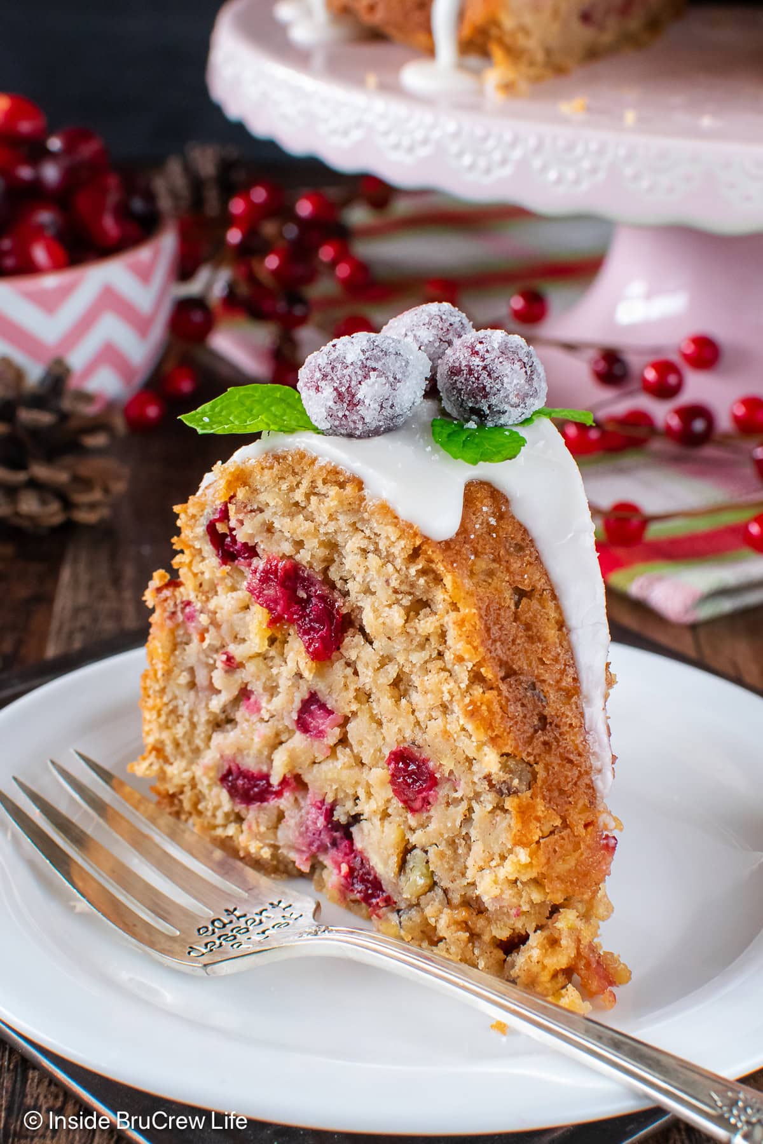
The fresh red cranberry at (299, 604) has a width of 0.01 m.
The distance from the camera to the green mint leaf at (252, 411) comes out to 0.28 m.
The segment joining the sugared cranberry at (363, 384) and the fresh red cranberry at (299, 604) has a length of 0.03 m.
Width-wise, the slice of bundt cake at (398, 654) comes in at 0.07 m.
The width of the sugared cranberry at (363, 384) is 0.02 m.
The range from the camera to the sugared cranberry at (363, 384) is 0.27 m.
